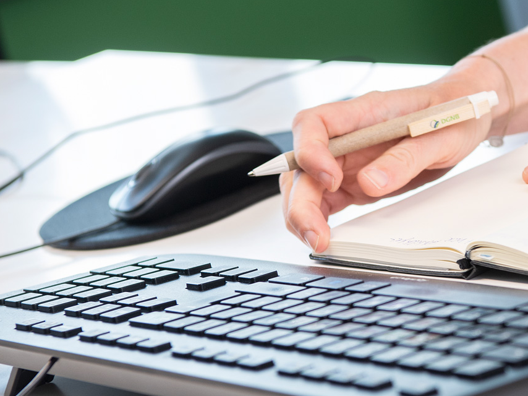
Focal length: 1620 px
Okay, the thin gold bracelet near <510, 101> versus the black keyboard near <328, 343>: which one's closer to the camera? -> the black keyboard
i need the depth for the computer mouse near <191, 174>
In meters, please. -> 0.938 m
